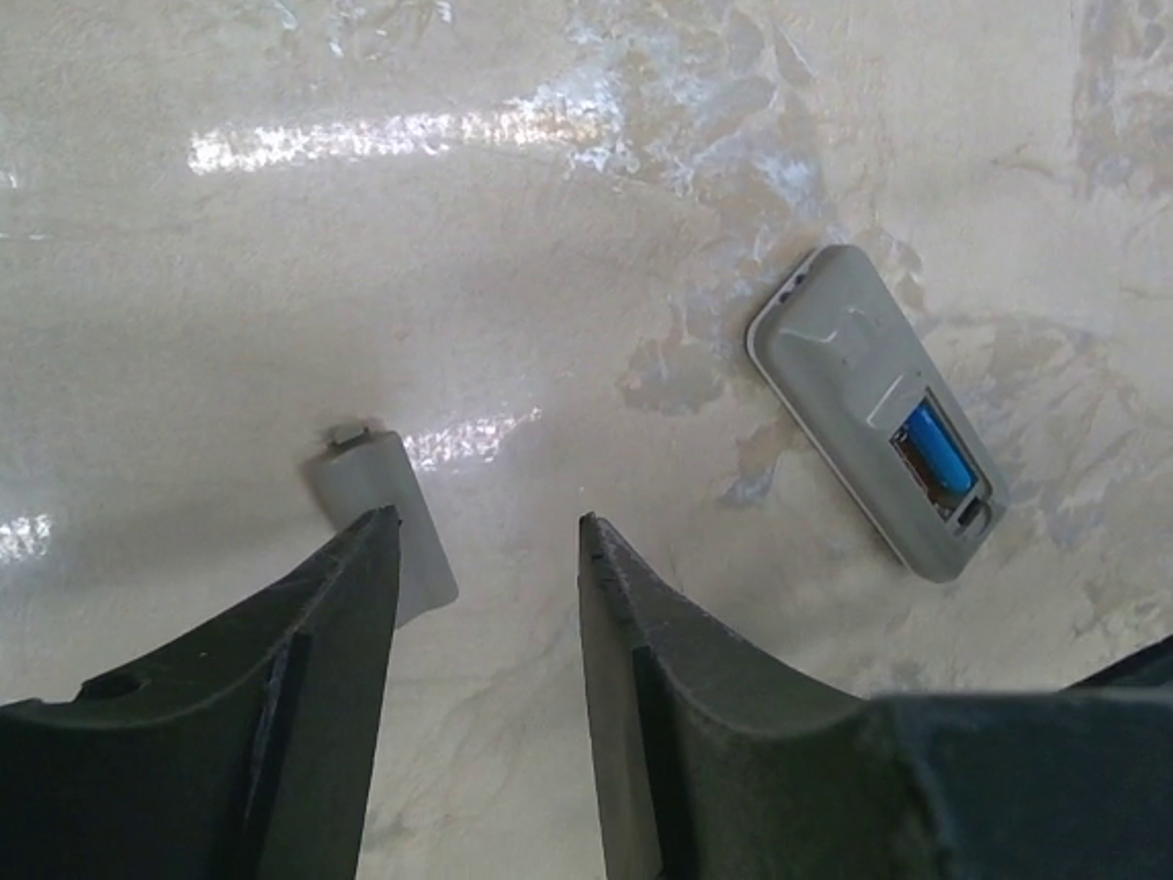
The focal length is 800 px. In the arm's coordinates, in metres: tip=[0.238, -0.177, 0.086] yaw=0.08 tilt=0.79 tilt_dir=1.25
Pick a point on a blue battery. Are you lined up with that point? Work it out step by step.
Blue battery: at (924, 430)
Going straight down, the gripper lands at: (403, 459)
Offset right in the image ≈ 0.175 m
Offset up in the image ≈ -0.001 m
Image right, in the arm's axes = (cos(yaw), sin(yaw)) = (cos(0.08), sin(0.08)) = (0.997, 0.080)
Image up, in the arm's axes = (-sin(yaw), cos(yaw)) = (-0.080, 0.997)
Move = offset right × image right + offset up × image up = 0.175 × (0.997, 0.080) + (-0.001) × (-0.080, 0.997) = (0.175, 0.013) m
Goal = tip + move = (0.238, -0.177) + (0.175, 0.013) = (0.413, -0.164) m
Distance to move = √(0.175² + 0.013²) = 0.175 m
Lined up (within 0.02 m)? 0.175 ≥ 0.02, so no
